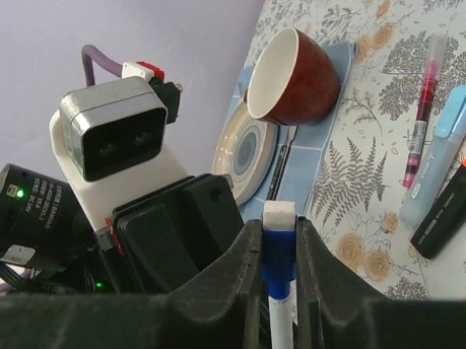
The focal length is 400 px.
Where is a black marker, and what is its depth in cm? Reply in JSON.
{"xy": [449, 205], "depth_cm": 29.0}
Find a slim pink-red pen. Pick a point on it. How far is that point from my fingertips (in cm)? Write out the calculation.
Where the fingertips would meet: pixel (280, 230), depth ≈ 14.9 cm
Slim pink-red pen: pixel (421, 103), depth ≈ 34.8 cm
Ahead = object depth − fingertip depth = 34.8 − 14.9 = 19.9 cm
Right of the fingertips ≈ 12.1 cm
Down from the fingertips ≈ -8.5 cm
Straight-line distance = √(ahead² + right² + down²) = √(19.9² + 12.1² + (-8.5)²) = 24.8 cm
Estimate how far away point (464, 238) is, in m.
0.288
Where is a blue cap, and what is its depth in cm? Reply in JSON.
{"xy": [279, 260], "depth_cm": 14.2}
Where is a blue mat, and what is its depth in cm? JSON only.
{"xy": [343, 55], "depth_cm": 48.2}
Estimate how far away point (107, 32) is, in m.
0.712
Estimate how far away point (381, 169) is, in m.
0.381
